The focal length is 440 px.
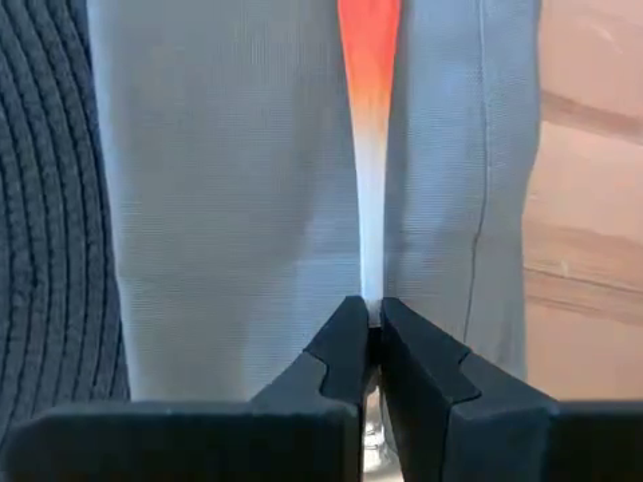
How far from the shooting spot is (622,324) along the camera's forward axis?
156 millimetres

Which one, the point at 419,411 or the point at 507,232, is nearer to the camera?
the point at 419,411

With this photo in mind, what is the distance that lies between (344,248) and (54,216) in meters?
0.089

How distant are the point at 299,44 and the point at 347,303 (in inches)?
3.04

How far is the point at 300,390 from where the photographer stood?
2.40 inches

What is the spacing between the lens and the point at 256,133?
12.7cm

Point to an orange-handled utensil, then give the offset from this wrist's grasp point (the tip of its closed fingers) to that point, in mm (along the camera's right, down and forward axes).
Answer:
(371, 81), offset (0, -68, 20)

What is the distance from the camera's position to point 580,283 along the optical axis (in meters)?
0.153

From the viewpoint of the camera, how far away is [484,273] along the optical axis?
138mm

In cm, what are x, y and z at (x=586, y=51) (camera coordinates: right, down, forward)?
(9.3, -6.7, 14.8)

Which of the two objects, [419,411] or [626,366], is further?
[626,366]

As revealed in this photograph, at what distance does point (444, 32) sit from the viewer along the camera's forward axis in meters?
0.128

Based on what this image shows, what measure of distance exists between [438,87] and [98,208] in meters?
0.110

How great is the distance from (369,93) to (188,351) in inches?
3.69

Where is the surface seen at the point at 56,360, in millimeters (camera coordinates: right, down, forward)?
(-82, 37, 137)

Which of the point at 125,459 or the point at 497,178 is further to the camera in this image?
the point at 497,178

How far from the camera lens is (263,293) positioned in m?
0.131

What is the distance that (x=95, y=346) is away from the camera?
0.451 ft
